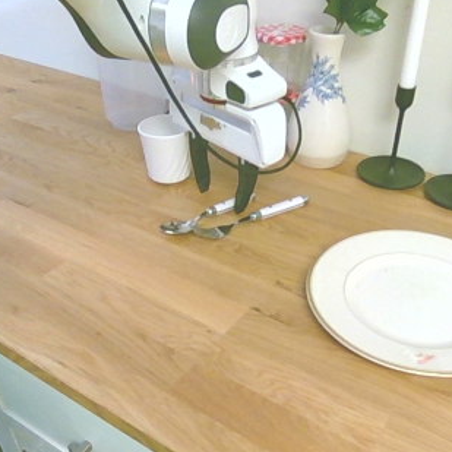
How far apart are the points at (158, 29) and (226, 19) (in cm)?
6.9
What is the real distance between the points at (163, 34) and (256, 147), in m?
0.185
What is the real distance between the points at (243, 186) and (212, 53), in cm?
21.9
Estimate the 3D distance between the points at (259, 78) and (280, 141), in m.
0.079
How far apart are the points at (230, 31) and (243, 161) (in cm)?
18.9
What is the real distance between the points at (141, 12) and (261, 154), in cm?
21.4
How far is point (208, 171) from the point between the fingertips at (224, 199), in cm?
4.9
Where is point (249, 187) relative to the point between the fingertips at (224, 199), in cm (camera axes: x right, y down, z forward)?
3.5, -0.8, -6.0
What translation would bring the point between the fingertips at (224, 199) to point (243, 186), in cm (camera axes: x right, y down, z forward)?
2.7, -0.9, -6.8
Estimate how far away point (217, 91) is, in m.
0.696
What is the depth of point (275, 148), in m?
0.715
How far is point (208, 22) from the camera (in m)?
0.571
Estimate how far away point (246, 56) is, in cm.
68.6
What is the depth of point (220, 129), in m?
0.755
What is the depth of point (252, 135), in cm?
71.2
